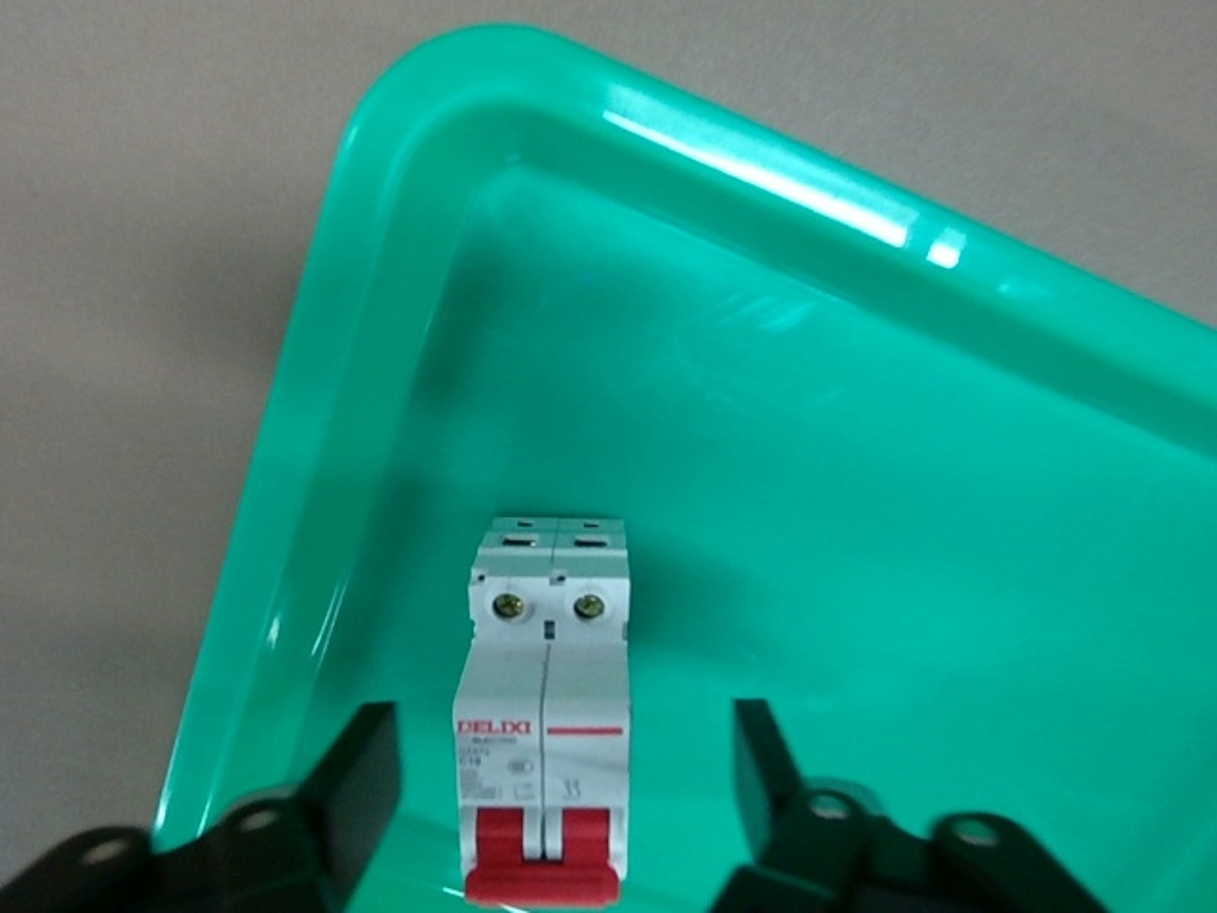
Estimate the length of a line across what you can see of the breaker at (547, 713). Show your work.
Physical size ≈ 3.5 cm
Endpoints: (453, 713), (630, 713)
Size in the image = 630 - 453 = 177 px
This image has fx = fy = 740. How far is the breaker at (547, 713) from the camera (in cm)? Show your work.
Depth = focal length × physical size / size in the image = 740 × 3.5 / 177 = 14.6 cm
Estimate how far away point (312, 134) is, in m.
0.17
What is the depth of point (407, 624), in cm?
20.8
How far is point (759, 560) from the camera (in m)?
0.20
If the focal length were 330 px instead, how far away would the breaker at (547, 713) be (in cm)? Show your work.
Depth = focal length × physical size / size in the image = 330 × 3.5 / 177 = 6.5 cm
